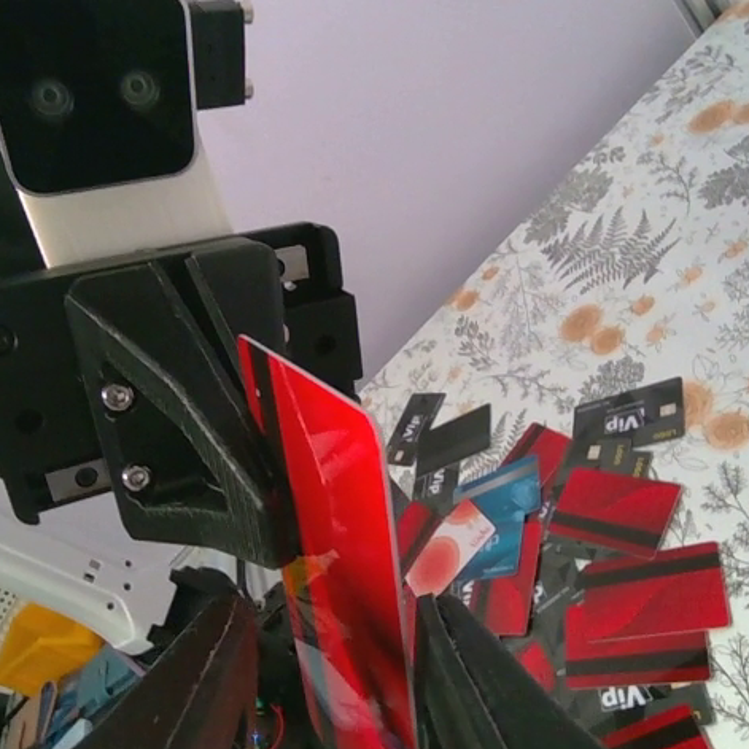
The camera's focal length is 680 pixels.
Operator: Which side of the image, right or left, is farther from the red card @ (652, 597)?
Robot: left
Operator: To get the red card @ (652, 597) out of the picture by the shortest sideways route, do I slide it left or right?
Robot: right
